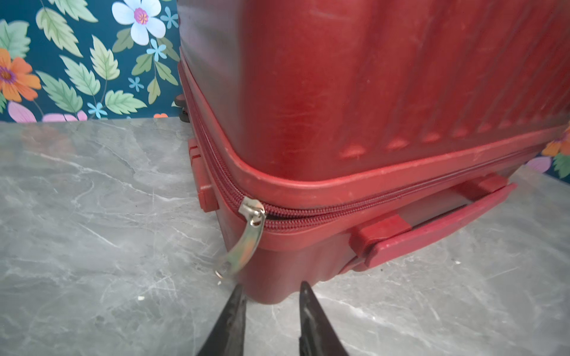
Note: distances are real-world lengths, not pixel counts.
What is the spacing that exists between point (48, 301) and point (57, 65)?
43.3cm

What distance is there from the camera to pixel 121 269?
0.197m

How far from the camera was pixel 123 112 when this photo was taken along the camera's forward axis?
1.493ft

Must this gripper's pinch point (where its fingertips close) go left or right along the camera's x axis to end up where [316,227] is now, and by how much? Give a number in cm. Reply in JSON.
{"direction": "right", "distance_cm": 2.3}

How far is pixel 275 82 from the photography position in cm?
6.7

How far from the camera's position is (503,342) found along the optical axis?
186mm

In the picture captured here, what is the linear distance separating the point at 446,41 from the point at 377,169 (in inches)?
2.13

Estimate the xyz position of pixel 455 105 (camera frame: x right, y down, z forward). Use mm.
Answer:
(90, -35, 98)

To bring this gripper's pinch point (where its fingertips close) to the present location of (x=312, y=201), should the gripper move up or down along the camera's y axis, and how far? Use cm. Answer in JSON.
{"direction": "up", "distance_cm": 4.1}

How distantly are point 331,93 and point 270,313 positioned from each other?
0.183 metres

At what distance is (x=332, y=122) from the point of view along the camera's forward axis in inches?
2.98

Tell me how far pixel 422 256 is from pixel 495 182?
10.9 cm

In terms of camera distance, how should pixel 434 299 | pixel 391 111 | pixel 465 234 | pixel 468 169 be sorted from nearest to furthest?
pixel 391 111 → pixel 468 169 → pixel 434 299 → pixel 465 234

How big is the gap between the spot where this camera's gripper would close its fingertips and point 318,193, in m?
0.050

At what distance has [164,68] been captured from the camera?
439mm

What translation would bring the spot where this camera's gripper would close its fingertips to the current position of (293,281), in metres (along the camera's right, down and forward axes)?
(0.016, 0.028, 0.069)

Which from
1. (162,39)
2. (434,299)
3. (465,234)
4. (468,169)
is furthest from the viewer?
(162,39)

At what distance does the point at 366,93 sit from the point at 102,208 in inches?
12.46

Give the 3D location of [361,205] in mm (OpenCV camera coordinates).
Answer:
(49, 14, 112)

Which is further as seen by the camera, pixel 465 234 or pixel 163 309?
pixel 465 234

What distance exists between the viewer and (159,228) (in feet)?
0.779

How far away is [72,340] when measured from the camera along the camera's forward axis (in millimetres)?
153

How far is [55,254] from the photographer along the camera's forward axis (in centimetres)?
20.0

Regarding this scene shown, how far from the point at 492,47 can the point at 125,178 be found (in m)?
0.386

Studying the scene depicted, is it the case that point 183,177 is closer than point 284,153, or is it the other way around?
point 284,153

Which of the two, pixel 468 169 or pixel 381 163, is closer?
pixel 381 163

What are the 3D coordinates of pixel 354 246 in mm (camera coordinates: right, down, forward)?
(59, 46, 145)
